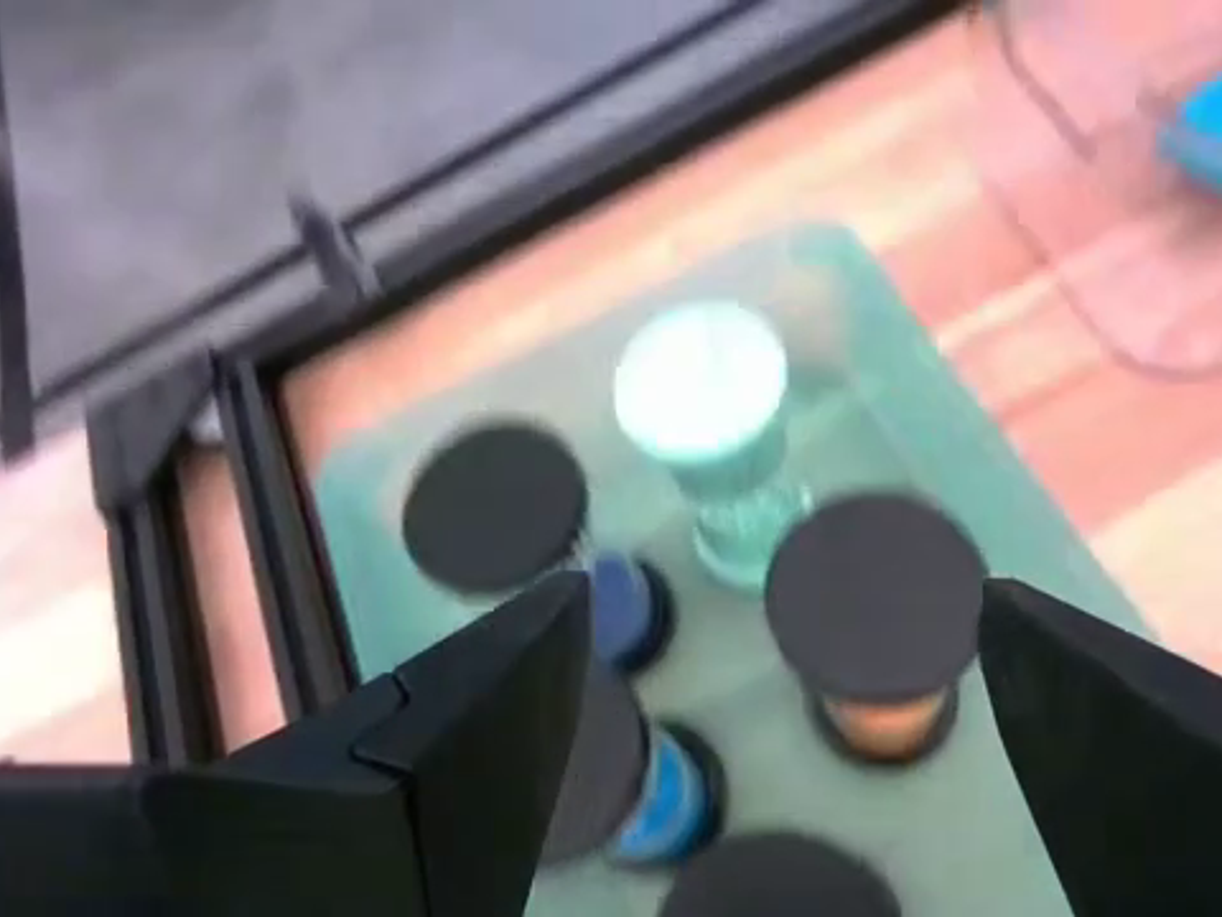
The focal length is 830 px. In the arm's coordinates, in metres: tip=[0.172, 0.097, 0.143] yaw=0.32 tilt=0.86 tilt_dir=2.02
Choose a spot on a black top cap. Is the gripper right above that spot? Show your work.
Black top cap: at (780, 874)
Where the gripper would land: (823, 784)
Error right in the image ≈ -0.006 m
Error up in the image ≈ -0.028 m
Image right, in the arm's axes = (cos(yaw), sin(yaw)) = (cos(0.32), sin(0.32)) = (0.949, 0.315)
Image up, in the arm's axes = (-sin(yaw), cos(yaw)) = (-0.315, 0.949)
Move = error right × image right + error up × image up = -0.006 × (0.949, 0.315) + (-0.028) × (-0.315, 0.949) = (0.003, -0.028) m
New position = tip + move = (0.172, 0.097) + (0.003, -0.028) = (0.175, 0.069) m
Length of the move = √(0.003² + (-0.028)²) = 0.028 m
Lined up (within 0.02 m)? 0.028 ≥ 0.02, so no
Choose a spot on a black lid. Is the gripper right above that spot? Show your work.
Black lid: at (877, 576)
Where the gripper would land: (823, 784)
Error right in the image ≈ 0.016 m
Error up in the image ≈ 0.027 m
Image right, in the arm's axes = (cos(yaw), sin(yaw)) = (cos(0.32), sin(0.32)) = (0.949, 0.315)
Image up, in the arm's axes = (-sin(yaw), cos(yaw)) = (-0.315, 0.949)
Move = error right × image right + error up × image up = 0.016 × (0.949, 0.315) + 0.027 × (-0.315, 0.949) = (0.007, 0.031) m
New position = tip + move = (0.172, 0.097) + (0.007, 0.031) = (0.179, 0.128) m
Length of the move = √(0.007² + 0.031²) = 0.032 m
Lined up (within 0.02 m)? 0.032 ≥ 0.02, so no
